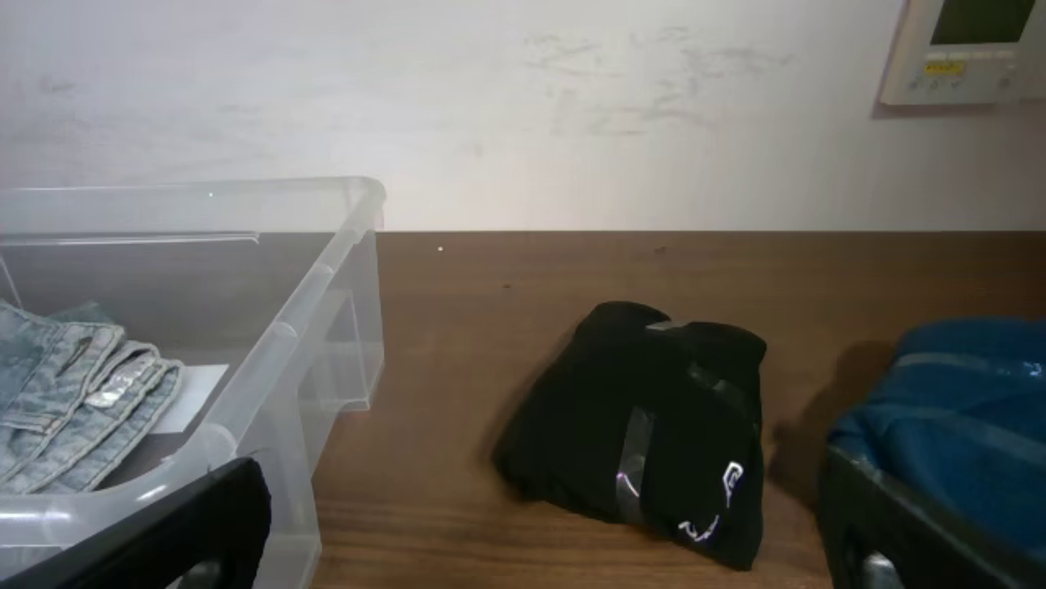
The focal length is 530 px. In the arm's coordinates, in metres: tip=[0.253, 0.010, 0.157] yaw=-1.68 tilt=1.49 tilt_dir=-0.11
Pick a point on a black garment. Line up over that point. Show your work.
Black garment: pixel (662, 368)
Going straight down, the gripper lands: below the picture
Offset right in the picture ~ 0.082 m
Offset up in the picture ~ 0.183 m
Picture right, in the arm's axes = (cos(yaw), sin(yaw)) = (cos(-1.68), sin(-1.68)) = (-0.109, -0.994)
Picture up, in the arm's axes = (-sin(yaw), cos(yaw)) = (0.994, -0.109)
Move = offset right * picture right + offset up * picture up = 0.082 * (-0.109, -0.994) + 0.183 * (0.994, -0.109) = (0.173, -0.101) m
Target = tip + move = (0.253, 0.010) + (0.173, -0.101) = (0.426, -0.091) m
Length of the move = sqrt(0.173**2 + (-0.101)**2) = 0.200 m
Lined up to begin with (within 0.02 m)? 0.200 >= 0.02, so no
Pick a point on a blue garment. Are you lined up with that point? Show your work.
Blue garment: pixel (945, 427)
Going straight down, the gripper lands: below the picture
Offset right in the picture ~ 0.213 m
Offset up in the picture ~ 0.133 m
Picture right, in the arm's axes = (cos(yaw), sin(yaw)) = (cos(-1.68), sin(-1.68)) = (-0.109, -0.994)
Picture up, in the arm's axes = (-sin(yaw), cos(yaw)) = (0.994, -0.109)
Move = offset right * picture right + offset up * picture up = 0.213 * (-0.109, -0.994) + 0.133 * (0.994, -0.109) = (0.109, -0.226) m
Target = tip + move = (0.253, 0.010) + (0.109, -0.226) = (0.362, -0.216) m
Length of the move = sqrt(0.109**2 + (-0.226)**2) = 0.251 m
Lined up (within 0.02 m)? 0.251 >= 0.02, so no
